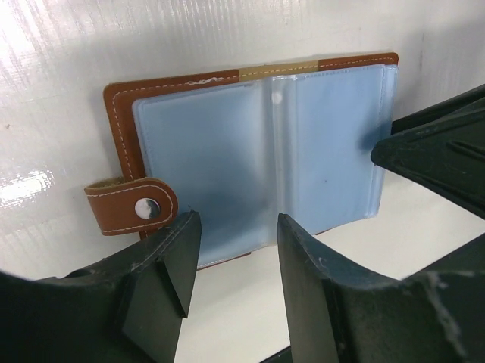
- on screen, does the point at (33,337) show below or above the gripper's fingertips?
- below
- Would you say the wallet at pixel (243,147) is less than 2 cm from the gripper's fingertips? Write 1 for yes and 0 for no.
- 0
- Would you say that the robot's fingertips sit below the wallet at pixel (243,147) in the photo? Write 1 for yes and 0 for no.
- 1
